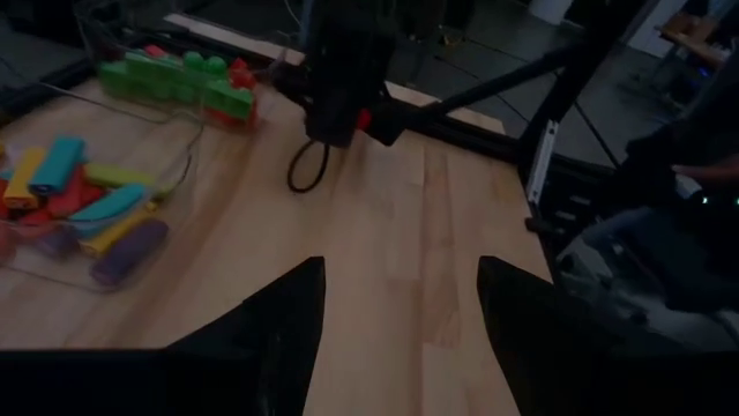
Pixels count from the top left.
Does the long yellow block near (19, 200) lie on the left-hand or right-hand side of the gripper? left
Sideways move to line up with the blue block near (52, 175), please. Report lengths in cm. No need to be exact. Don't use digits. left by thirty-two centimetres
How far away along the pointing direction is the blue block near (52, 175) from the gripper fingertips in cm? No need to be exact. Don't use digits. twenty-five centimetres
